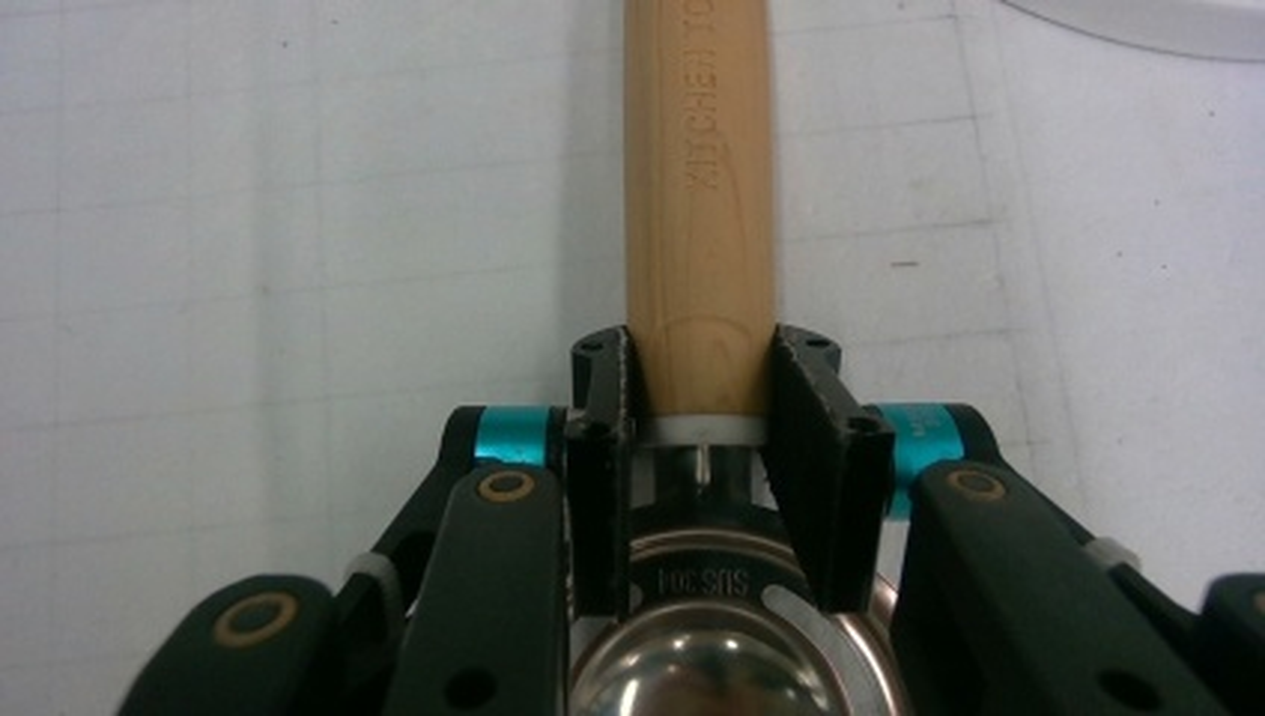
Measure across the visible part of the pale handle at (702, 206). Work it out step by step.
Real size ≈ 1.9 cm
Opposite edges: (628, 208), (772, 206)
Size in pixels = √((772 − 628)² + (208 − 206)²) = 144 px
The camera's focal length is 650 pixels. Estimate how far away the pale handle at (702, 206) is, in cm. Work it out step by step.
Depth = focal length × real size ÷ size in pixels = 650 × 1.9 ÷ 144 = 8.6 cm
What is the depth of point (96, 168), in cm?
11.7
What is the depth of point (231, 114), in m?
0.118
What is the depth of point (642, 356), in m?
0.086
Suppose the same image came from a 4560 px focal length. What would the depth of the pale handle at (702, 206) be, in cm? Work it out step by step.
Depth = focal length × real size ÷ size in pixels = 4560 × 1.9 ÷ 144 = 60.2 cm
